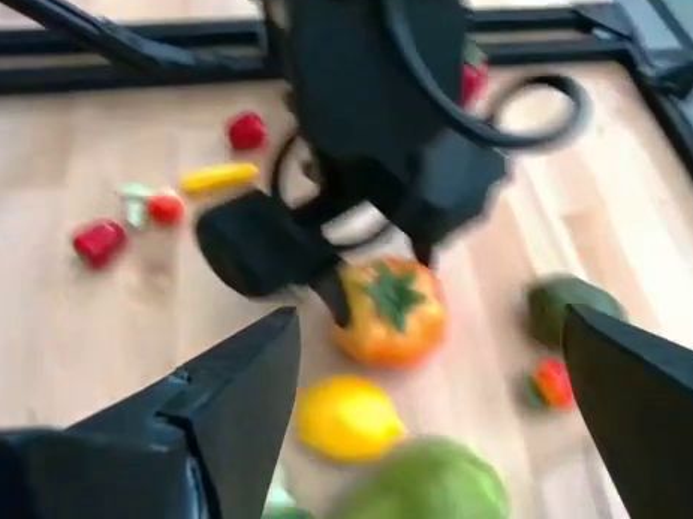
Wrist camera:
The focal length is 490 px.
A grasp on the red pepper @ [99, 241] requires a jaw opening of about 1.3in.
